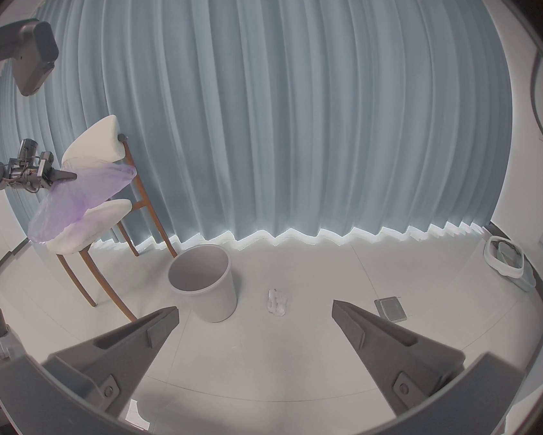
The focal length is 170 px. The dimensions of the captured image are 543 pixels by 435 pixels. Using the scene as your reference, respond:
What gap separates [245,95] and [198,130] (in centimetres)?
26.5

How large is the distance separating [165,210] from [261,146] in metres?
0.65

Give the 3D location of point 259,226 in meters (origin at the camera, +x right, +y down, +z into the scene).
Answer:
(-0.068, 0.054, 0.979)

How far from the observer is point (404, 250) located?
852mm

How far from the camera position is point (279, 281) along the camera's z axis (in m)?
0.71

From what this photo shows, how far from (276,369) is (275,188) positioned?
0.76 meters

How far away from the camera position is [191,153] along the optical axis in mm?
736

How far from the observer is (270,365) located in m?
0.41

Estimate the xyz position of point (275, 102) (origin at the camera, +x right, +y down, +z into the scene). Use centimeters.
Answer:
(2.3, -48.8, 63.6)

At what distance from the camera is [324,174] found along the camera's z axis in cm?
79.3

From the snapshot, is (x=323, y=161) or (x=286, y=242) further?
(x=286, y=242)

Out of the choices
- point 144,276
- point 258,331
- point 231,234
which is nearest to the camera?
point 258,331

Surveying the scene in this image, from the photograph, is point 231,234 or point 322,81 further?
point 231,234

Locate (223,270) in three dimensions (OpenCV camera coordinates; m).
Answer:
(-0.185, 0.208, 0.614)

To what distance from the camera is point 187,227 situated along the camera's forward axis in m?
0.89

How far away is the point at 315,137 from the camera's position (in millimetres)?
707

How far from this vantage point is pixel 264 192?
846mm

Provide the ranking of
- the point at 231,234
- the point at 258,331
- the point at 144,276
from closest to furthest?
the point at 258,331 < the point at 144,276 < the point at 231,234

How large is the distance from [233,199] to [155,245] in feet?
1.91

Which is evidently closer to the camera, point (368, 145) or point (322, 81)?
point (322, 81)

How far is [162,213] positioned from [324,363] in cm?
104.3

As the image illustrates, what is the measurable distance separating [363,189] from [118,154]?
118.5 centimetres

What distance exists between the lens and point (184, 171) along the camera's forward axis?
0.75 meters
